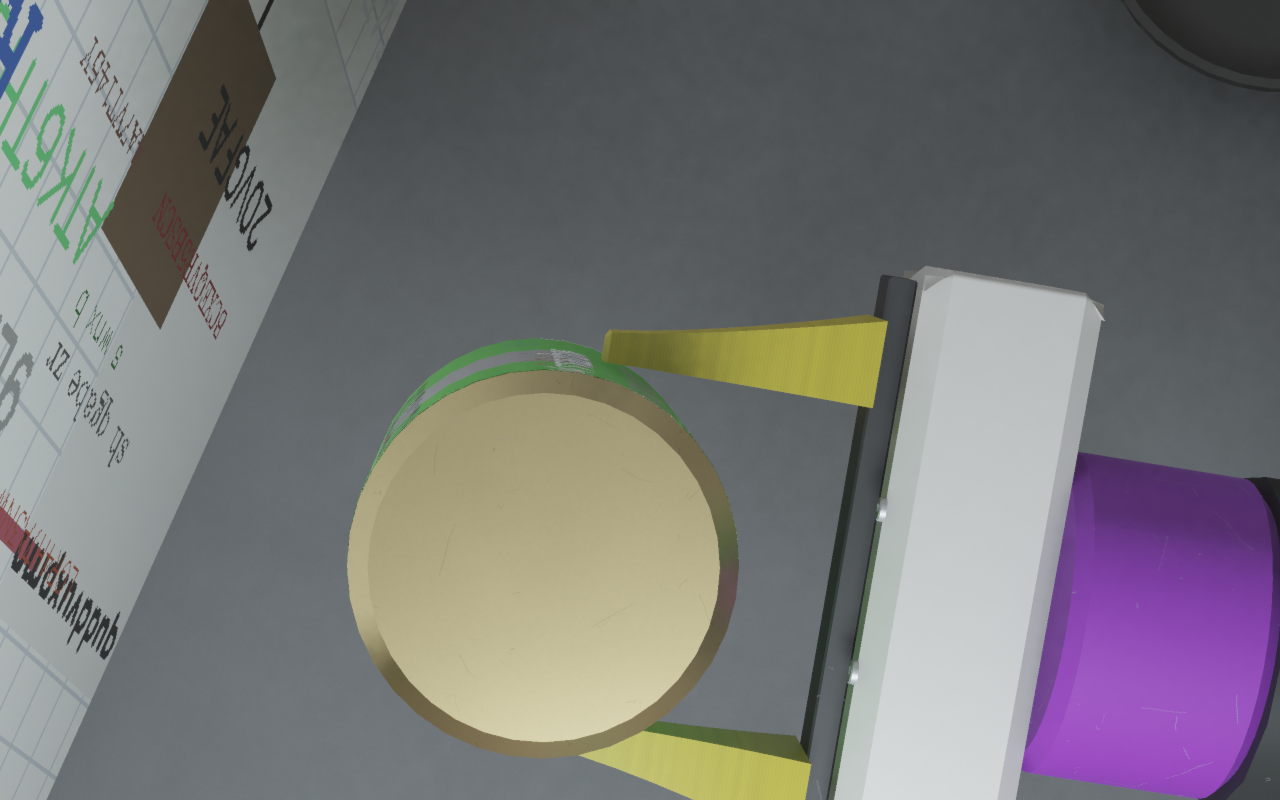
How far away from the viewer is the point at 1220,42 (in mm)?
805

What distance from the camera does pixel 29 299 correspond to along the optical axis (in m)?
0.600

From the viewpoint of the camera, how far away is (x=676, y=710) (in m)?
0.754

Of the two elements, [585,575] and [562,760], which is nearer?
[585,575]

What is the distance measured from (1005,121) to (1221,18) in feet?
0.239

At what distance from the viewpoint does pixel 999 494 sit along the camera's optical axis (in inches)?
21.32

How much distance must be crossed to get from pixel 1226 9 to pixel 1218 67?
0.040 metres

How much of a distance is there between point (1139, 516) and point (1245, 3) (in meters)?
0.318

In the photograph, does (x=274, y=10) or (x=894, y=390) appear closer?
(x=894, y=390)

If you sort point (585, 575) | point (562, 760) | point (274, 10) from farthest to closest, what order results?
point (562, 760)
point (274, 10)
point (585, 575)

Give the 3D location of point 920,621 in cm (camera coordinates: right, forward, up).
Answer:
(5.7, 54.3, -4.5)

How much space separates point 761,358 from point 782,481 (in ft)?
0.751

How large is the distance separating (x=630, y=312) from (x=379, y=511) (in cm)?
29.9

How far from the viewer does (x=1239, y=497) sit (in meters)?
0.549

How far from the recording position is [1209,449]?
774 mm

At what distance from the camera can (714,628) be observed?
19.88 inches

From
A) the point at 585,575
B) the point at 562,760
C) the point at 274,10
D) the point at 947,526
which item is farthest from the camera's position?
the point at 562,760

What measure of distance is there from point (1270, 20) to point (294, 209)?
0.299m

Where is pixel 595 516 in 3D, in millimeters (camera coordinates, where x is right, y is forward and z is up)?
(-8, 501, -22)

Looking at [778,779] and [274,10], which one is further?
[274,10]

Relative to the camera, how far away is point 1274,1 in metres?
0.810

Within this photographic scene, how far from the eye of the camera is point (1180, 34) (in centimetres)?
80.2

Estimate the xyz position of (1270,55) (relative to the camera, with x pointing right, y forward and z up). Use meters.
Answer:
(0.189, 0.803, 0.103)
